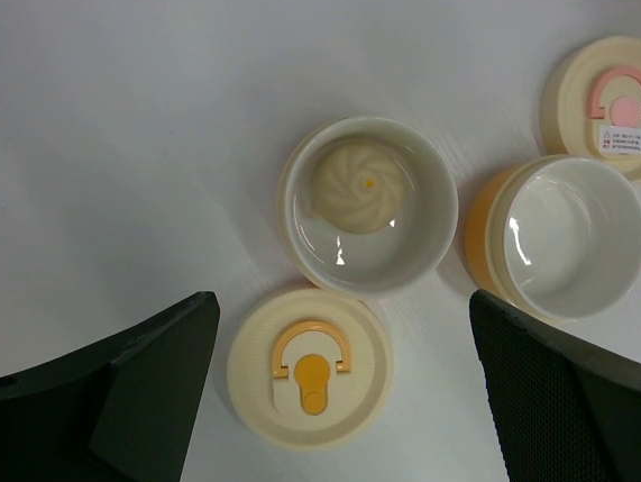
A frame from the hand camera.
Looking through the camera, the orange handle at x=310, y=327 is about 0.298 m away.
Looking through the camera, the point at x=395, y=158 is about 0.277 m away.
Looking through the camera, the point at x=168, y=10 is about 0.294 m away.
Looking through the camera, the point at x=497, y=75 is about 0.327 m away.
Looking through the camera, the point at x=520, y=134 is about 0.332 m away.
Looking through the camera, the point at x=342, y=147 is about 0.273 m away.
